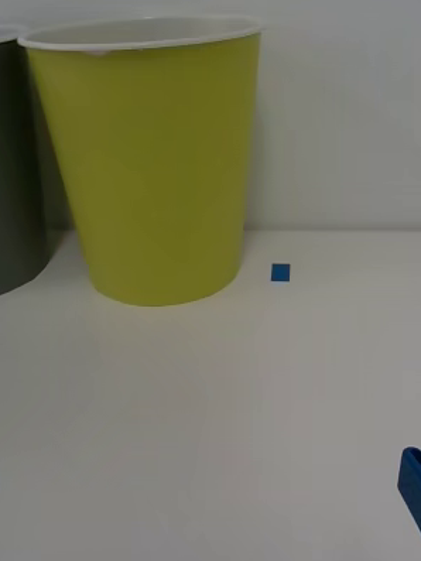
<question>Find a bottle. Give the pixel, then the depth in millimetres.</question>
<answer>No bottle in view.</answer>
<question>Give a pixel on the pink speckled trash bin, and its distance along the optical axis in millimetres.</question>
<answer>Pink speckled trash bin not visible.</answer>
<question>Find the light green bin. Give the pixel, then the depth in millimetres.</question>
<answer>(150, 156), 447 mm</answer>
